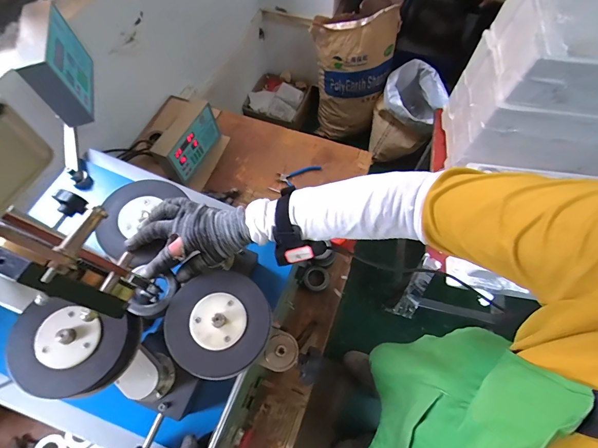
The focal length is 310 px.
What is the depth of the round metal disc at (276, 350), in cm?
50.4
